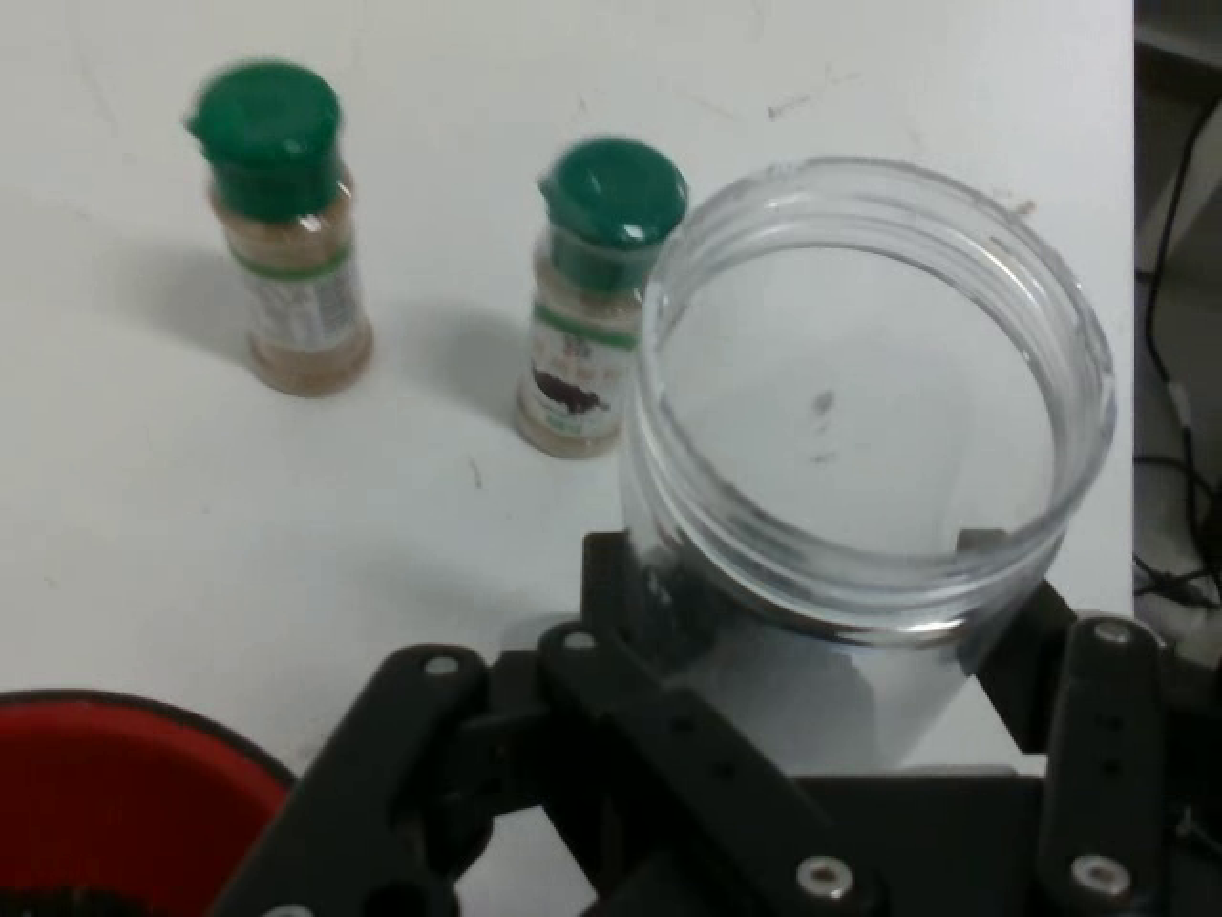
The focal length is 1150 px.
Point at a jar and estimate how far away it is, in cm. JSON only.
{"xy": [264, 123], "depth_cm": 28.9}
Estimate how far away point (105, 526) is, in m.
0.339
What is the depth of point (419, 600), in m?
0.338
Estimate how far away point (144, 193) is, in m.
0.404
